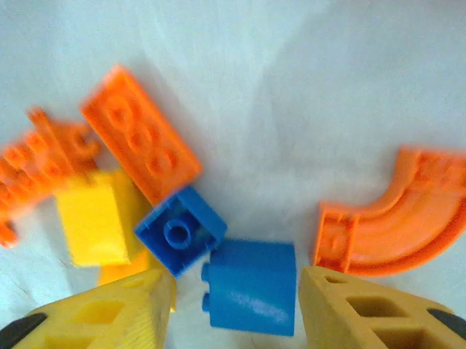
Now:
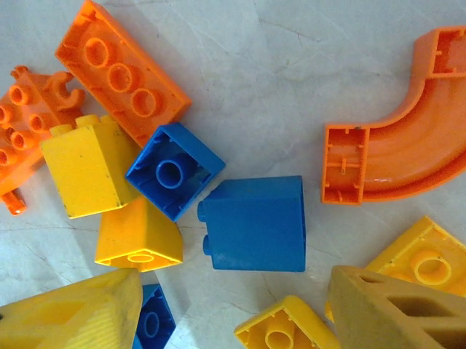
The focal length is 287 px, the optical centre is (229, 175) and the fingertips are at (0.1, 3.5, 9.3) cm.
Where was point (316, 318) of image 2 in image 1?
out of view
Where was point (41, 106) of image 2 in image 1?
[57, 154]
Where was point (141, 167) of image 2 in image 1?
[152, 226]
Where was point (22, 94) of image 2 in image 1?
[40, 141]
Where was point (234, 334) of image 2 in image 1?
out of view
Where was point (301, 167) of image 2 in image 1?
[295, 235]
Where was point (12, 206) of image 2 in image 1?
[2, 237]
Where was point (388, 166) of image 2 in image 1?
[371, 246]
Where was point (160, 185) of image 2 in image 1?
[168, 245]
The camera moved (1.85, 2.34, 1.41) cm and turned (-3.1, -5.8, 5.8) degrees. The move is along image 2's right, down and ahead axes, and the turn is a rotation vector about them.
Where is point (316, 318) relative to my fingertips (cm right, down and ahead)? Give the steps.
Same point in image 1: out of view, so can't triangulate
Depth by eye ≈ 14.2 cm
Right of the camera = (x − centre x) × depth / focal length = (316 − 229) × 14.2 / 287 = 4.3 cm
Down from the camera = (y − centre y) × depth / focal length = (318 − 175) × 14.2 / 287 = 7.1 cm
Offset = (right, down, depth) − fingertips = (4.3, 7.1, 14.2) − (0.1, 3.5, 9.3) = (4.2, 3.6, 4.9) cm
Between the fingers? no
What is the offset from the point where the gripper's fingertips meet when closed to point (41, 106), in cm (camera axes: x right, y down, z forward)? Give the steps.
Same point in image 1: (57, 154)
Lens distortion: small
With the camera's turn undone = (57, 154) rotated by (3.1, 5.8, -5.8) degrees = (92, 155)
Disparity in x = 92 − 41 = 51 px
Pixels from centre = 92 − 229 = -137 px
Depth = (focal length × move right − pixels from centre × move ahead) / disparity = (287 × 1.85 − (-137) × 1.41) / 51 = (530.95 − (-193.17)) / 51 = 724.12 / 51 = 14.2 cm
Right of the camera = (x − centre x) × depth / focal length = (41 − 229) × 14.2 / 287 = -9.3 cm
Down from the camera = (y − centre y) × depth / focal length = (106 − 175) × 14.2 / 287 = -3.4 cm
Offset = (right, down, depth) − fingertips = (-9.3, -3.4, 14.2) − (0.1, 3.5, 9.3) = (-9.4, -6.9, 4.9) cm
Between the fingers? no
